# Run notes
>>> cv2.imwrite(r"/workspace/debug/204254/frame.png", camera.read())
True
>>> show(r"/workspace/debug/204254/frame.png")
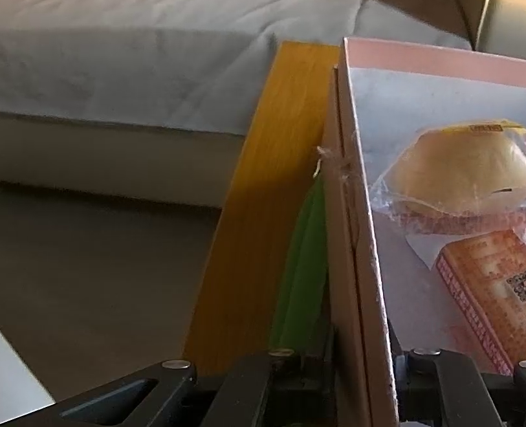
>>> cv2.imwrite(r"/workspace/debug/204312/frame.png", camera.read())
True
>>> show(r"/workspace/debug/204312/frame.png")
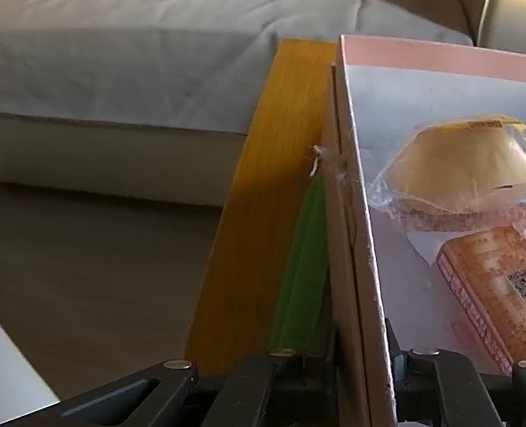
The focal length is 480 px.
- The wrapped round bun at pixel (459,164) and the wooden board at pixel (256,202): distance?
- Just about 0.107 m.
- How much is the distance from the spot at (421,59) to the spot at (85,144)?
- 0.729 m
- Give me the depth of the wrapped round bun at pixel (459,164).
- Depth: 0.178 m.
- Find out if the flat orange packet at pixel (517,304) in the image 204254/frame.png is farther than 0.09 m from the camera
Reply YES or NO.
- YES.
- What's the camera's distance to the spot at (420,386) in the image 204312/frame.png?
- I'd say 0.090 m.
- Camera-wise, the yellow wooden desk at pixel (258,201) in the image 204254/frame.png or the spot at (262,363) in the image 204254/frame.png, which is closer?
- That's the spot at (262,363) in the image 204254/frame.png.
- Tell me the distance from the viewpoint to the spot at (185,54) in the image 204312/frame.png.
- 0.664 m.
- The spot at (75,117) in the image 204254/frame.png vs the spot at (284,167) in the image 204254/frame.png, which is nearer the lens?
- The spot at (284,167) in the image 204254/frame.png is closer to the camera.
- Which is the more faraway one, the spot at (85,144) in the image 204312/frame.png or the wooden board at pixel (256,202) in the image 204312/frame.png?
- The farther one is the spot at (85,144) in the image 204312/frame.png.
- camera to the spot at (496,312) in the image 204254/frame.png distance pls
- Estimated at 0.156 m.
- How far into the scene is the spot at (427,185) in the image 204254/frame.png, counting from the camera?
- Close to 0.176 m.
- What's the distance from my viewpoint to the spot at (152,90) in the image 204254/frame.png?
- About 0.709 m.
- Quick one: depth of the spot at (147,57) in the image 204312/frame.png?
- Approximately 0.678 m.
